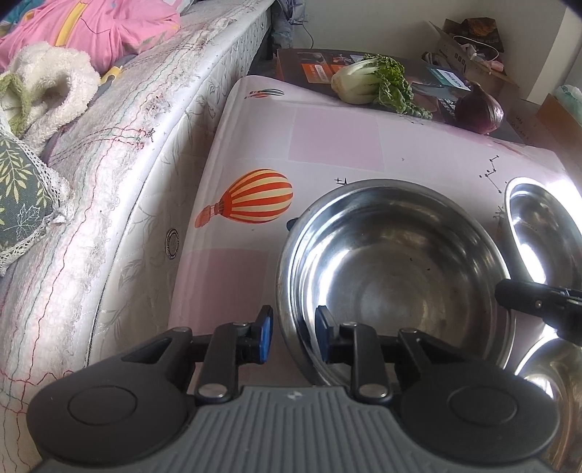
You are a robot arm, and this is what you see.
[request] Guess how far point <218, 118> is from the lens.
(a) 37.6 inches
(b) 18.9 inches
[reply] b
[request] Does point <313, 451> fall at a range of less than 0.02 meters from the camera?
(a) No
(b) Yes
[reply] a
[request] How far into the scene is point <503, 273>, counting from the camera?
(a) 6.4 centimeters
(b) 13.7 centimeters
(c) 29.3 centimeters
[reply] b
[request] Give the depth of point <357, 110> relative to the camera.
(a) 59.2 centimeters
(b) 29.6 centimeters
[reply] b
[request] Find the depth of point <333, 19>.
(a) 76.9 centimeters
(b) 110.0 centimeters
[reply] b
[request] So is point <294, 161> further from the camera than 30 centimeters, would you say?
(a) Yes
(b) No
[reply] b
